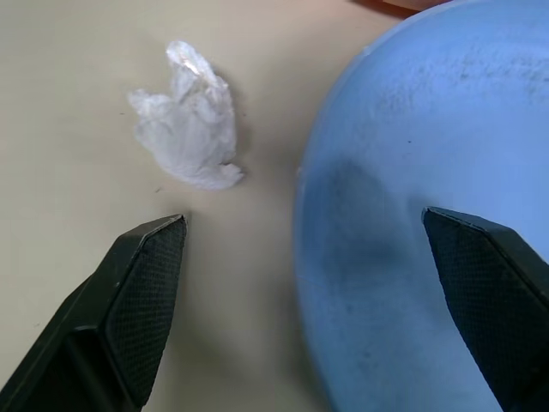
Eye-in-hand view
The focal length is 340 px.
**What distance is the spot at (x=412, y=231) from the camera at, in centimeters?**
The camera is separated from the spot at (x=412, y=231) by 10.8 centimeters.

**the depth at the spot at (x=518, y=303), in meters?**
The distance between the lens and the spot at (x=518, y=303) is 0.064 meters.

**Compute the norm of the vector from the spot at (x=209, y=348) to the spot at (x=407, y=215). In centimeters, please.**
The estimated distance from the spot at (x=407, y=215) to the spot at (x=209, y=348) is 7.4 centimeters.

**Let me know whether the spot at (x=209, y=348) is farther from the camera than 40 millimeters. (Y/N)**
Y

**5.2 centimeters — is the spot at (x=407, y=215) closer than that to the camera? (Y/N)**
N

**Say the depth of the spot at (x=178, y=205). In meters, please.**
The spot at (x=178, y=205) appears at a camera distance of 0.109 meters.

